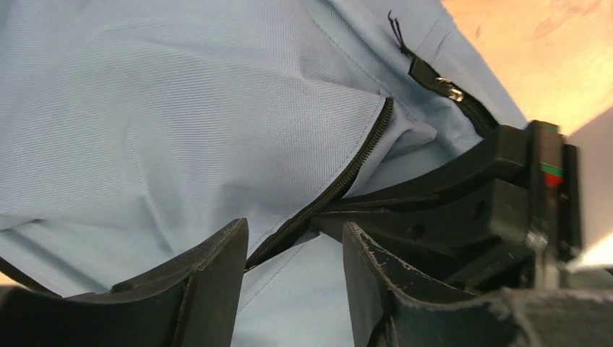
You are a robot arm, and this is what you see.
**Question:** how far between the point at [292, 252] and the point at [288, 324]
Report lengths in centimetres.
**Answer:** Around 6.7 cm.

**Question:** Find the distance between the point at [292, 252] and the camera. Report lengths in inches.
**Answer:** Around 9.1 in.

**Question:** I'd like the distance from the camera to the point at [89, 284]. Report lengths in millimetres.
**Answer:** Around 214 mm.

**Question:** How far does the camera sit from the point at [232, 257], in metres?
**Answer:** Around 0.113 m.

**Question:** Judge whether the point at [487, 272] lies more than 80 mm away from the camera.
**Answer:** Yes.

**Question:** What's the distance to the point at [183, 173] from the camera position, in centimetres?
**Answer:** Around 16.3 cm.

